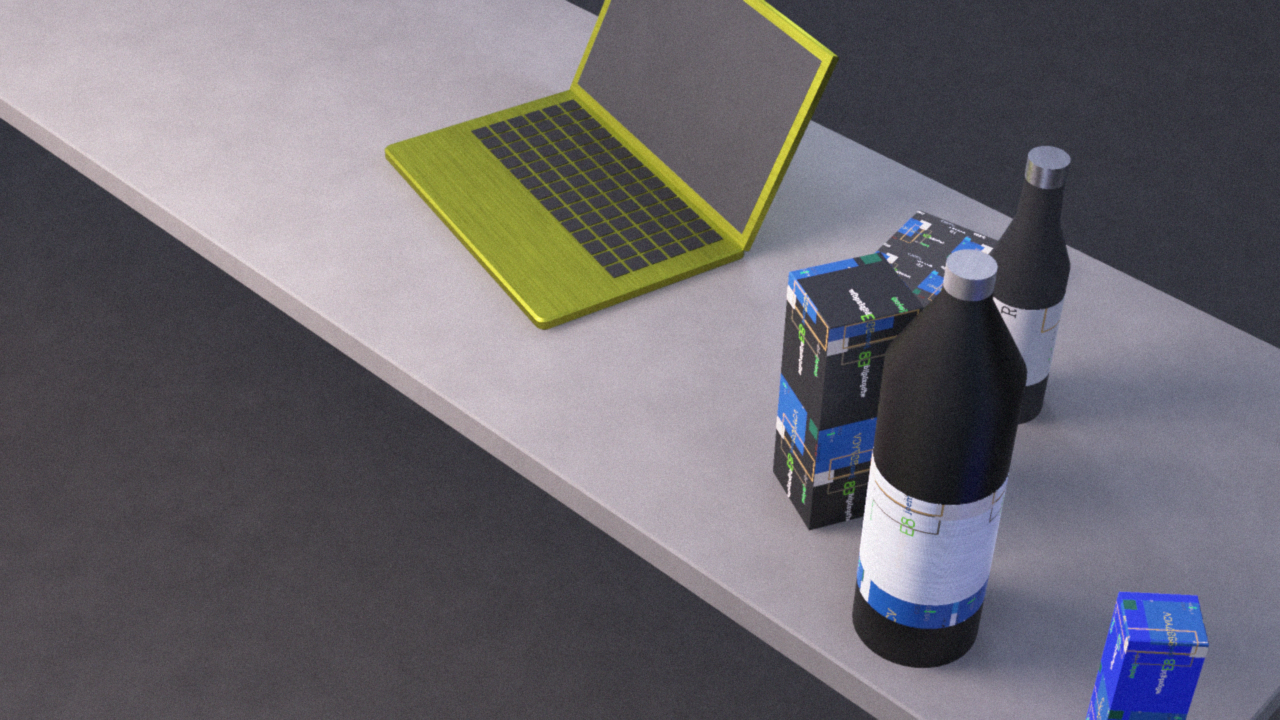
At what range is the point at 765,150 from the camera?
159.5 centimetres

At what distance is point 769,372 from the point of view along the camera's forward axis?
4.939ft

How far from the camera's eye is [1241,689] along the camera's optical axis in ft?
4.126

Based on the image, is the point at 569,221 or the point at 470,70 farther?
the point at 470,70

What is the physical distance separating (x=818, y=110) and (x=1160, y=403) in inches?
63.74

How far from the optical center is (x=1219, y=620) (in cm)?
130.5

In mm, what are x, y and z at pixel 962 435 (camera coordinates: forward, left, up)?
(1131, -196, -46)

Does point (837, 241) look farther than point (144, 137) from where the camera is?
No

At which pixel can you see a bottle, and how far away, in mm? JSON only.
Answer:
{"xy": [1035, 271], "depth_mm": 1368}

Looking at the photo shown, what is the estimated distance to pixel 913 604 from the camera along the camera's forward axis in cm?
123.0

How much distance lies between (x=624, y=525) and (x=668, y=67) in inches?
19.86

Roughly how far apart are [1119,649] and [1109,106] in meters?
2.107

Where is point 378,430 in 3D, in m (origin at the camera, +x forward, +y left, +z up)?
(2.425, 0.341, -0.092)

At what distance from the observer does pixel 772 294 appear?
158.4cm

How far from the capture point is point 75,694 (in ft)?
6.830

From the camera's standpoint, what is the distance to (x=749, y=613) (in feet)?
4.324

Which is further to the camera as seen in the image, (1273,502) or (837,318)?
(1273,502)

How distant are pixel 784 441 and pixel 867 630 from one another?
169mm
